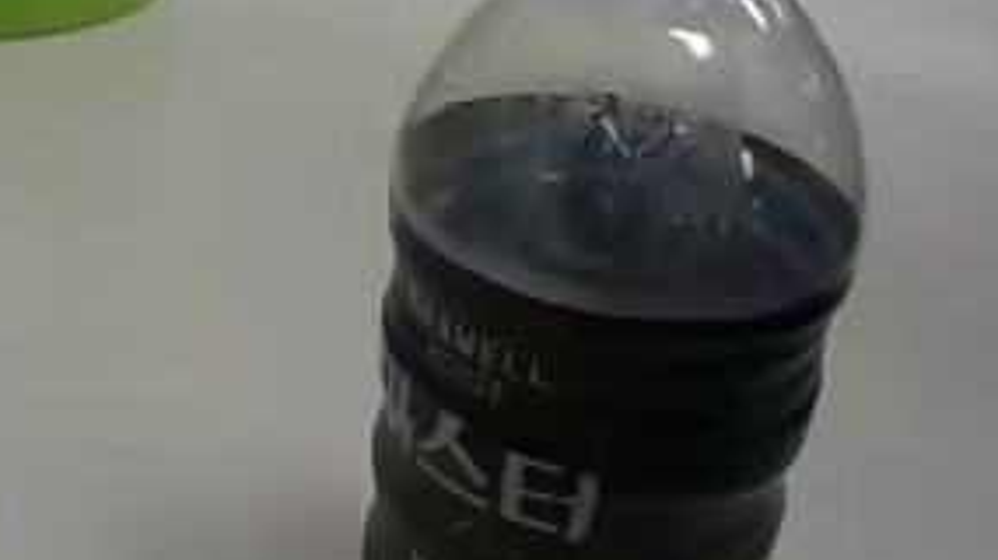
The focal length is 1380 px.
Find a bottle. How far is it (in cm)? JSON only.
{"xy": [607, 439], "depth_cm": 18.7}
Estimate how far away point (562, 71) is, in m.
0.179
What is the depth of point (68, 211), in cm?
42.3
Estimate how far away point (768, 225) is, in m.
0.178
